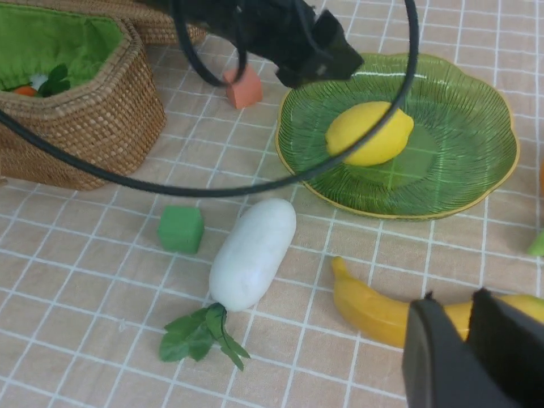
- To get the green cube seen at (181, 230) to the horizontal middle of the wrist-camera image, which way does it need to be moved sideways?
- Right
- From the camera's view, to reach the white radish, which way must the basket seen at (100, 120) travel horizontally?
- Right
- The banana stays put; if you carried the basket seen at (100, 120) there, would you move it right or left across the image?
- Right
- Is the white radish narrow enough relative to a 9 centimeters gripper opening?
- Yes
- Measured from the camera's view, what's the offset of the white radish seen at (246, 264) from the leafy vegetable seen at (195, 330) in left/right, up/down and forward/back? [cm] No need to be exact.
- Right by 4 centimeters, up by 6 centimeters, forward by 0 centimeters
